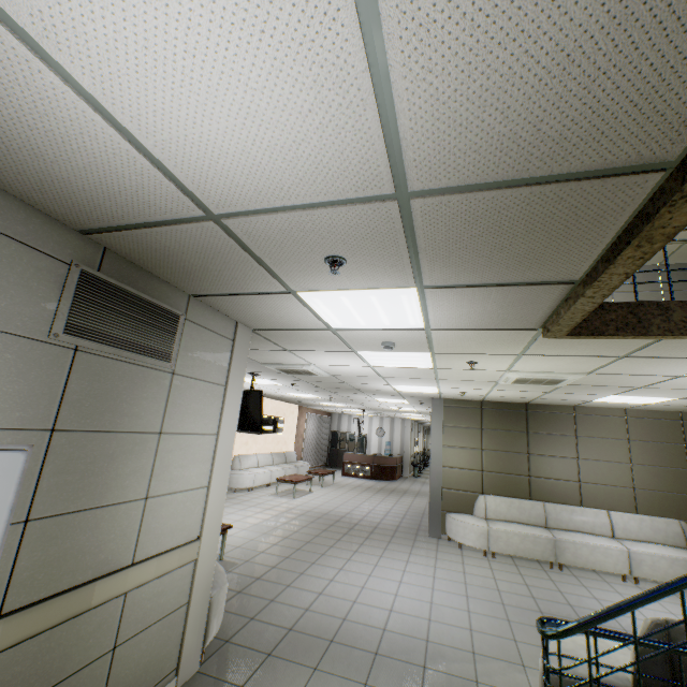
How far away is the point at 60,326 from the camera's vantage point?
2.02m

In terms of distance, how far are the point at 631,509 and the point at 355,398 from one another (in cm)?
709

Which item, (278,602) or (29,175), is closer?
(29,175)

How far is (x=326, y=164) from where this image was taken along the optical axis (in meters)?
1.40

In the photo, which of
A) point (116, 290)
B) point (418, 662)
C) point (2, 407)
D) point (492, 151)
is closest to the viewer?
point (492, 151)

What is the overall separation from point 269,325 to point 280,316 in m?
0.42

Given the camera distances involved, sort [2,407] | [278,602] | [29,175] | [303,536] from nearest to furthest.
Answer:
1. [29,175]
2. [2,407]
3. [278,602]
4. [303,536]

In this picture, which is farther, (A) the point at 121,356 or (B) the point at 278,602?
(B) the point at 278,602

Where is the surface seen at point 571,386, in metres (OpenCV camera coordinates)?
(3.80, 0.72, 5.73)

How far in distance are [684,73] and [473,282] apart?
4.60ft

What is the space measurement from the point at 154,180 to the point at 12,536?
6.58 feet

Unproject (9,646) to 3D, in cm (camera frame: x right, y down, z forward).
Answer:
(-173, 157, 178)

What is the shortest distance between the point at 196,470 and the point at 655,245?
3.60 m

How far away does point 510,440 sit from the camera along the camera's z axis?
8227mm

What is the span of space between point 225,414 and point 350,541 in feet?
17.3

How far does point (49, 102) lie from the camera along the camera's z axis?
1.22 m

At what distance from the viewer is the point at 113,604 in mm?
2391

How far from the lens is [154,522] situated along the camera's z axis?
271cm

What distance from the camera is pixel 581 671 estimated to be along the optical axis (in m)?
2.65

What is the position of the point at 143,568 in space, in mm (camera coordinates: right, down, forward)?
(-1492, 1676, 2561)

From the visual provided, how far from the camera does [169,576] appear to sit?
2.87 m

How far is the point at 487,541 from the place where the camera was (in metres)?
7.10

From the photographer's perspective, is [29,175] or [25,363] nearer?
[29,175]
